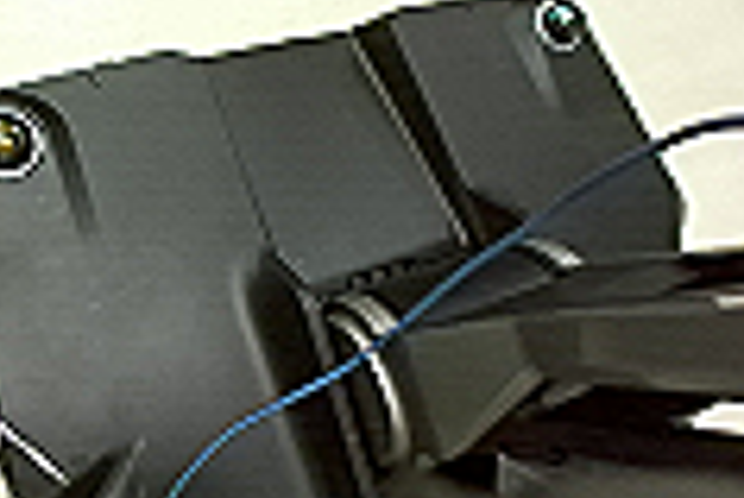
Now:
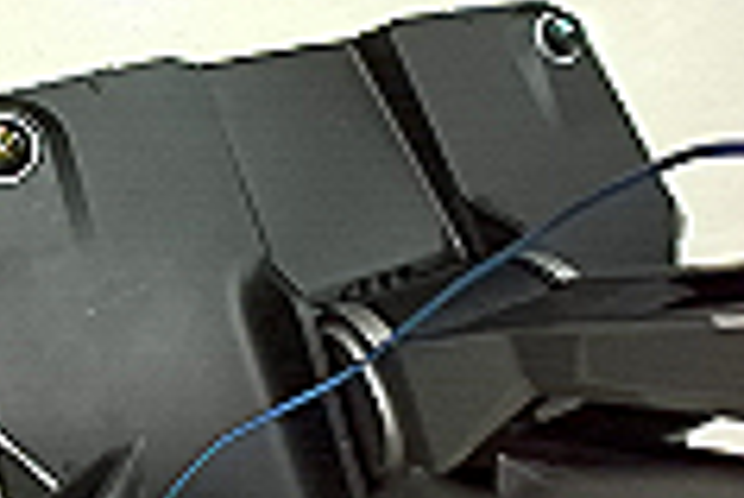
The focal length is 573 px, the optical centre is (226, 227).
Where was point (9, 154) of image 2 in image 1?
moved
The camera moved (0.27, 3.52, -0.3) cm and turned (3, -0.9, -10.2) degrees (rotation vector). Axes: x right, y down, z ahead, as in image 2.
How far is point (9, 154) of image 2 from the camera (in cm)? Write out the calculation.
Match in image 1: it moved, so can't triangulate
Estimated depth ≈ 42.6 cm
